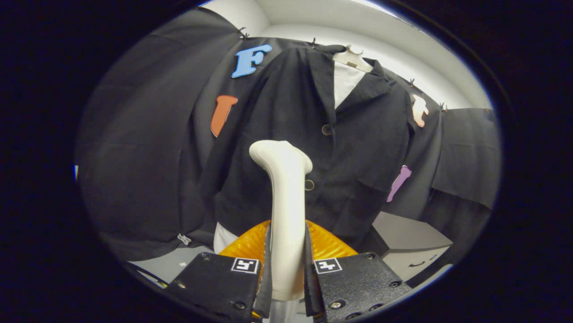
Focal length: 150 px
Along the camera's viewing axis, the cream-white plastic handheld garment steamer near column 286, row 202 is 12 centimetres out.
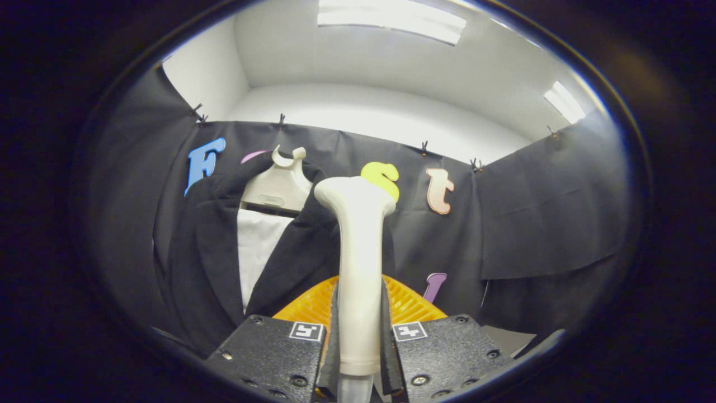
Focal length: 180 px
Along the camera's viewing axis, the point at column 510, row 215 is 70 centimetres out.
